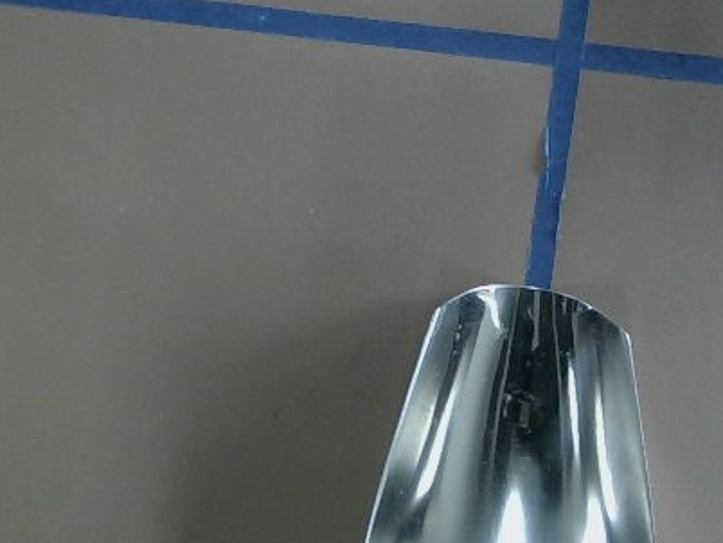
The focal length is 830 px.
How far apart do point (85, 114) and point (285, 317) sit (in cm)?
11.2

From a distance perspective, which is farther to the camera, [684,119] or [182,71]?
[182,71]

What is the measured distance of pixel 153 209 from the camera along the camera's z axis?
1.089 ft

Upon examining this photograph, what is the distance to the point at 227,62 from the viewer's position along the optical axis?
1.079ft

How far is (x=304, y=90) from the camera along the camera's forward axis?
0.324 metres

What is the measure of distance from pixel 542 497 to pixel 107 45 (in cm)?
23.8

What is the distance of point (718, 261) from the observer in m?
0.300

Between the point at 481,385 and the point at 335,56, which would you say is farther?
the point at 335,56

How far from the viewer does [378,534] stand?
28.7 cm

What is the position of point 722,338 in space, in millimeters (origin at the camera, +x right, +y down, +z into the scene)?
(134, 25, 299)

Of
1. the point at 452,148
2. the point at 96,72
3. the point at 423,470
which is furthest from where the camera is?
the point at 96,72

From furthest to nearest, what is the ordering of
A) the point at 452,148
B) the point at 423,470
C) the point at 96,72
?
the point at 96,72, the point at 452,148, the point at 423,470

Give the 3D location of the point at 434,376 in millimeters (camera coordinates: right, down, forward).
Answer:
(26, 38, 298)

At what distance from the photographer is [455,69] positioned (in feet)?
1.036

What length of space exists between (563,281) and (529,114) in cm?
6.5

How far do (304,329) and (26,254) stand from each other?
11.4cm

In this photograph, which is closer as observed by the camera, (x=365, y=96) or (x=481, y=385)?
(x=481, y=385)

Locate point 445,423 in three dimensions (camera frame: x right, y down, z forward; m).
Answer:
(0.030, 0.054, 0.294)

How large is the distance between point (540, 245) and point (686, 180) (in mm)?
59

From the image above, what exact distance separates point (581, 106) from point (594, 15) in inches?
1.37

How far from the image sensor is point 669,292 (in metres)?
0.302

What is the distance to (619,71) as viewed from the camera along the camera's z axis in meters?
0.307

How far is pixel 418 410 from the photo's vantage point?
0.973 feet
